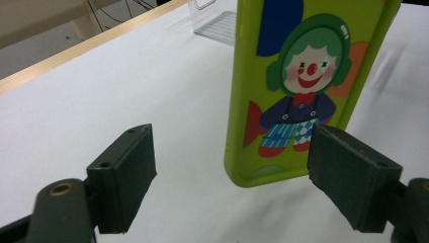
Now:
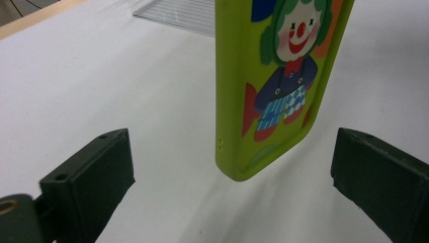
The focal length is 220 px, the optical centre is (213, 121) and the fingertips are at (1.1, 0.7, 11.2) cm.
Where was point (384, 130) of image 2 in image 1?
out of view
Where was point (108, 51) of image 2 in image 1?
[170, 64]
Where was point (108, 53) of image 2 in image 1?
[170, 66]
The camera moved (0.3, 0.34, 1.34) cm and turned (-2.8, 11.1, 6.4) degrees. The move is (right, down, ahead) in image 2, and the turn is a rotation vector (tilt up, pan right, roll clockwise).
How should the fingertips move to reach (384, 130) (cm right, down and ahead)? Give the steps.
Same point in image 1: out of view, so can't triangulate
Depth by eye ≈ 19.0 cm
Right of the camera ≈ 15.0 cm
Down from the camera ≈ 0.8 cm
Offset = (right, down, depth) - fingertips = (15.0, 0.8, 19.0) - (1.1, 0.7, 11.2) = (13.9, 0.1, 7.8) cm
If I closed now, would that point be between the fingertips? no
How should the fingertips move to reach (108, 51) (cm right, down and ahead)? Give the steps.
Same point in image 1: (170, 64)
Lens distortion: small
Corrected for the turn = (170, 64) rotated by (2.8, -11.1, -6.4) degrees = (115, 56)
Disparity in x = 115 - 108 = 7 px, too small to triangulate
Depth by eye ≈ 27.3 cm
Right of the camera = (x - centre x) · depth / focal length = (108 - 213) · 27.3 / 220 = -13.0 cm
Down from the camera = (y - centre y) · depth / focal length = (51 - 121) · 27.3 / 220 = -8.7 cm
Offset = (right, down, depth) - fingertips = (-13.0, -8.7, 27.3) - (1.1, 0.7, 11.2) = (-14.1, -9.4, 16.1) cm
If I closed now, would that point be between the fingertips? no
